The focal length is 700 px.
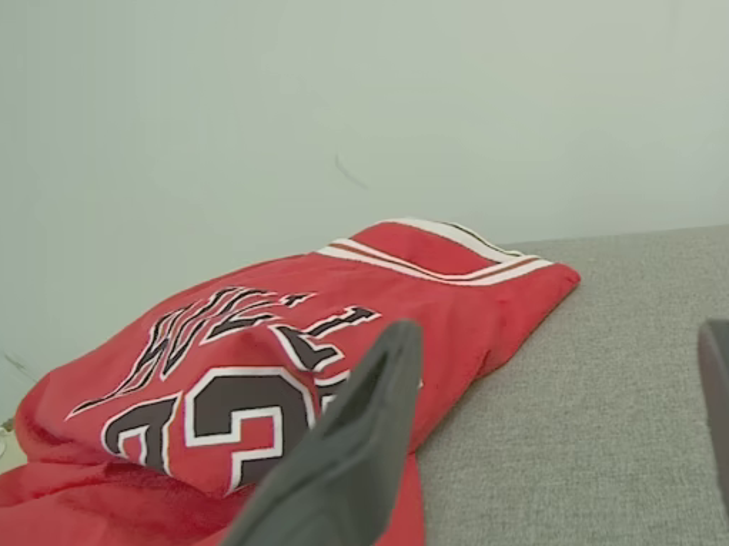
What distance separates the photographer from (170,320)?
1.082 feet

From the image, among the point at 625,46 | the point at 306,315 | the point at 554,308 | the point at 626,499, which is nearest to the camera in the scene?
the point at 626,499

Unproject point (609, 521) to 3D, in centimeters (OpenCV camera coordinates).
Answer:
(8.0, 8.4, 22.2)

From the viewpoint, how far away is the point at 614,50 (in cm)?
54.6

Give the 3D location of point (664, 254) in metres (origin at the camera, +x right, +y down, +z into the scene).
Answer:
(0.175, -0.011, 0.389)

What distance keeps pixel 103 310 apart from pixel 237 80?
299 millimetres

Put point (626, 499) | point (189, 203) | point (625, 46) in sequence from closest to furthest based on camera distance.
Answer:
1. point (626, 499)
2. point (625, 46)
3. point (189, 203)

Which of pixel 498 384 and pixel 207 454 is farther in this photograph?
pixel 498 384

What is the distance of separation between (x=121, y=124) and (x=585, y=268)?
19.11 inches

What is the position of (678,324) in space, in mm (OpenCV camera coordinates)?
(147, 25, 311)

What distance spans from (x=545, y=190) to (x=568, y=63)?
113mm

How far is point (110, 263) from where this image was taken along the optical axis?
2.566 ft

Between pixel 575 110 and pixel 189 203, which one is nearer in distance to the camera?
pixel 575 110

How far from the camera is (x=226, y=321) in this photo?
282mm

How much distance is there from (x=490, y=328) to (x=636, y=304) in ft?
0.27

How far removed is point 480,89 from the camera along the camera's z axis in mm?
595

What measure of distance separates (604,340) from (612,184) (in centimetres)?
31.3

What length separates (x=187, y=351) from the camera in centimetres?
28.2

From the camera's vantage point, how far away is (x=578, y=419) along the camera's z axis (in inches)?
10.72

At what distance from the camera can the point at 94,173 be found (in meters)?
0.74

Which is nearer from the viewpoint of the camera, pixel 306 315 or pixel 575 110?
pixel 306 315

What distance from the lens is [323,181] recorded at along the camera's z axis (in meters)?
0.68

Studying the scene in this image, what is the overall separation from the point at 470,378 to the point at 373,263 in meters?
0.09
